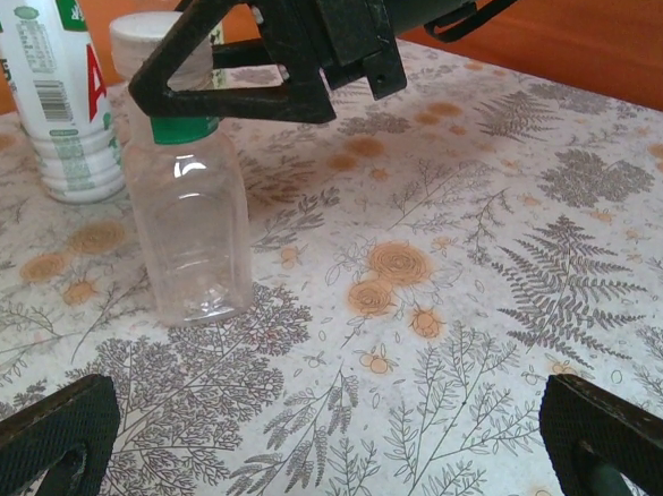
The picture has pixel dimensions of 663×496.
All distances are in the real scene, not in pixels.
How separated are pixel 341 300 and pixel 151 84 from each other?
17.0cm

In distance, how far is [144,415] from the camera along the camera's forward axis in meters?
0.219

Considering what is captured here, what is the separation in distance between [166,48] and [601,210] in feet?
1.213

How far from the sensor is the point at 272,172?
0.399 m

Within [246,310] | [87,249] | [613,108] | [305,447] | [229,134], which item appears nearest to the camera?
[305,447]

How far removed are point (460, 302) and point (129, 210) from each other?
0.850 ft

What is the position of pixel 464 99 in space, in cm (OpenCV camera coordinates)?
(16.6, -18.7, 55.6)

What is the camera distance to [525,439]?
0.222 meters

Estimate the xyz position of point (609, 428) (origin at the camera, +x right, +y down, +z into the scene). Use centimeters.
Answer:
(4.6, 3.0, 7.4)

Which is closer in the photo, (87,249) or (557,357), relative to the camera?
(557,357)

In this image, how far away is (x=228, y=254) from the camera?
0.246 metres

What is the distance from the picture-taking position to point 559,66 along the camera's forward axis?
643 mm

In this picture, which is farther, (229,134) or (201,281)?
(229,134)

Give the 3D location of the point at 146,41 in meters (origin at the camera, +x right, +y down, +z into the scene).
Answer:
(-0.073, -0.081, 0.170)

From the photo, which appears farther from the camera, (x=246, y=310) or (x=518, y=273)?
(x=518, y=273)

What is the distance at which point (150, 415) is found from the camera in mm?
219

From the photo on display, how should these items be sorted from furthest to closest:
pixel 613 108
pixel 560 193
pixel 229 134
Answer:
pixel 613 108 > pixel 229 134 > pixel 560 193

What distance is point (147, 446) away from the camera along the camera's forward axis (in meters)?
0.207

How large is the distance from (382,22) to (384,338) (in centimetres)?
17.5

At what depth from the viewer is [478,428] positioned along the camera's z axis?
22.5 cm

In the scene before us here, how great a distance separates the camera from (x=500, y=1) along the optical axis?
195 millimetres

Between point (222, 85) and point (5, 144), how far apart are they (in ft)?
0.791

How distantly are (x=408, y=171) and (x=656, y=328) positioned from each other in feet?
0.735
